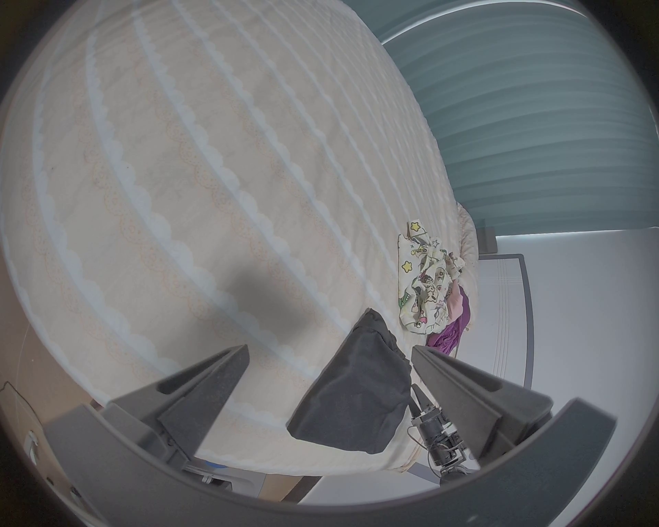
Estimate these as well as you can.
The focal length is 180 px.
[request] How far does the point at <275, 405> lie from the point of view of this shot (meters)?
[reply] 0.162m
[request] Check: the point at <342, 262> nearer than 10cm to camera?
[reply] No
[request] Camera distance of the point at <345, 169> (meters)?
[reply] 0.254m
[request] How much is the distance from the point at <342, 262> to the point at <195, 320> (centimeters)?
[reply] 18.1cm
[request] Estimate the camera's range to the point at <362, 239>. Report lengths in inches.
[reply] 10.7in
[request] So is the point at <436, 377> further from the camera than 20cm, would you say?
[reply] No
